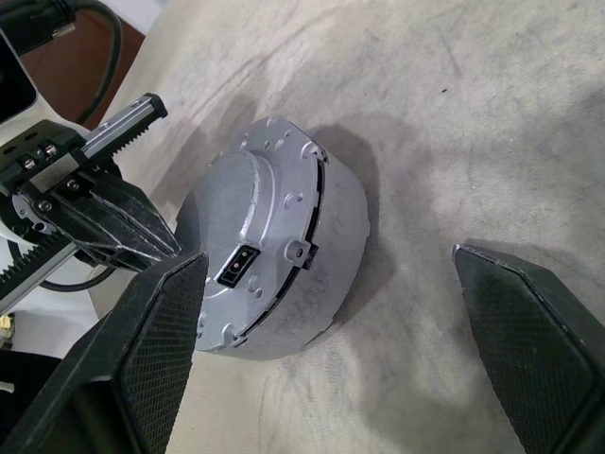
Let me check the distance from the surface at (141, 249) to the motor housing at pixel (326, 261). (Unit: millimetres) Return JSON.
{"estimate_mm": 70}

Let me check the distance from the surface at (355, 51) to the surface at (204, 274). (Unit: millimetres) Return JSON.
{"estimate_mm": 140}

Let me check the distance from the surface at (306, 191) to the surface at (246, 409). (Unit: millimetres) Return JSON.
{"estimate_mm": 99}

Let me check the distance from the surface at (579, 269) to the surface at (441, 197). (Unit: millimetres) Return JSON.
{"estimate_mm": 43}

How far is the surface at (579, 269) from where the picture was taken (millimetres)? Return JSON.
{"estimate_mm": 91}

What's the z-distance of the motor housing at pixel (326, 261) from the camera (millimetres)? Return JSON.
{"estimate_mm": 115}

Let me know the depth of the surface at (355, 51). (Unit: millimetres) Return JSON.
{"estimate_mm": 182}

